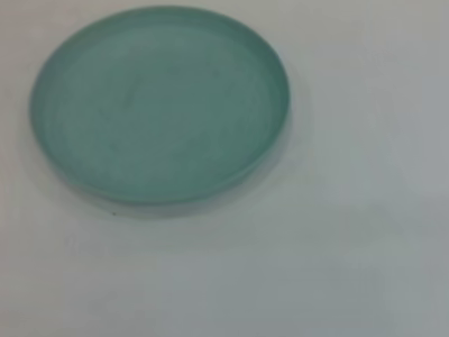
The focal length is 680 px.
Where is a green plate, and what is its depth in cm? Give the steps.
Position in the image: (159, 103)
Opposite edges: (29, 105), (289, 105)
Apparent size = 289 - 29 = 260 px
Real size ~ 20.6 cm
Depth = focal length * real size / apparent size = 680 * 20.6 / 260 = 53.9 cm
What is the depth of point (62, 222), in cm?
50.8
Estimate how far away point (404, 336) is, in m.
0.466
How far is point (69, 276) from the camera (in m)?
0.485
